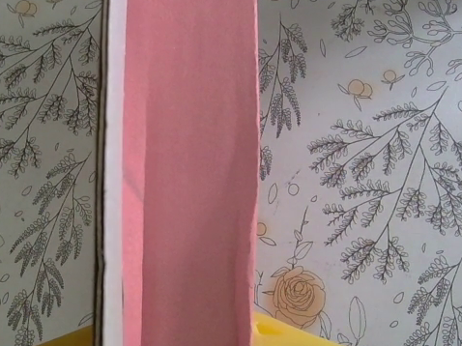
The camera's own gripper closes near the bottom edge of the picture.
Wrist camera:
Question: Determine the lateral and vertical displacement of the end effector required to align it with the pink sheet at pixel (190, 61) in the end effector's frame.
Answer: 0.1cm to the right, then 6.3cm up

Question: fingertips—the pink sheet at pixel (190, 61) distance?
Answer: Approximately 6.4cm

